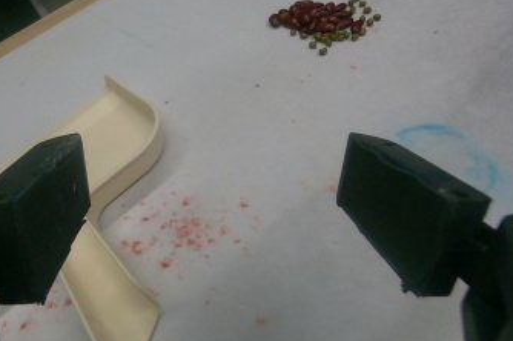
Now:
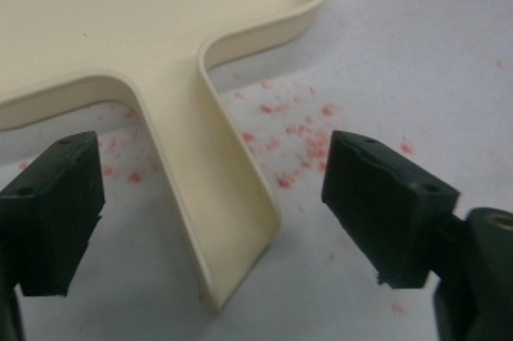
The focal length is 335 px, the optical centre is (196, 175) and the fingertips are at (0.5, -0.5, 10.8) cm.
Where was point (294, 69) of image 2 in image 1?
[159, 184]
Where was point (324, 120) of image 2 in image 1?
[185, 209]
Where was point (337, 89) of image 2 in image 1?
[189, 185]
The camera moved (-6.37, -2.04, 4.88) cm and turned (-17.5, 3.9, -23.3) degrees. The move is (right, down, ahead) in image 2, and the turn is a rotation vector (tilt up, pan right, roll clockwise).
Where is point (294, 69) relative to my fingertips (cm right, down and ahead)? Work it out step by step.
In image 1: (159, 184)
Lens distortion: small
With the camera's turn undone = (159, 184) rotated by (17.5, -3.9, 23.3) degrees = (155, 60)
Disparity in x = 155 − 294 = -139 px
Pixels from centre = 155 − 196 = -41 px
Depth = (focal length × move right − pixels from centre × move ahead) ÷ disparity = (335 × (-6.37) − (-41) × 4.88) ÷ (-139) = (-2133.95 − (-200.08)) ÷ (-139) = -1933.87 ÷ (-139) = 13.9 cm
Right of the camera = (x − centre x) × depth ÷ focal length = (294 − 196) × 13.9 ÷ 335 = 4.1 cm
Down from the camera = (y − centre y) × depth ÷ focal length = (69 − 175) × 13.9 ÷ 335 = -4.4 cm
From the fingertips = (right, down, depth) − fingertips = (4.1, -4.4, 13.9) − (0.5, -0.5, 10.8) = (3.6, -3.9, 3.1) cm
Between the fingers? no
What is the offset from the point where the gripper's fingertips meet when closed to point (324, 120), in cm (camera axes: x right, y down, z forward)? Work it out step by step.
In image 1: (185, 209)
Lens distortion: small
With the camera's turn undone = (185, 209) rotated by (17.5, -3.9, 23.3) degrees = (170, 96)
Disparity in x = 170 − 324 = -154 px
Pixels from centre = 170 − 196 = -26 px
Depth = (focal length × move right − pixels from centre × move ahead) ÷ disparity = (335 × (-6.37) − (-26) × 4.88) ÷ (-154) = (-2133.95 − (-126.88)) ÷ (-154) = -2007.07 ÷ (-154) = 13.0 cm
Right of the camera = (x − centre x) × depth ÷ focal length = (324 − 196) × 13.0 ÷ 335 = 5.0 cm
Down from the camera = (y − centre y) × depth ÷ focal length = (120 − 175) × 13.0 ÷ 335 = -2.1 cm
From the fingertips = (right, down, depth) − fingertips = (5.0, -2.1, 13.0) − (0.5, -0.5, 10.8) = (4.5, -1.6, 2.2) cm
Between the fingers? no
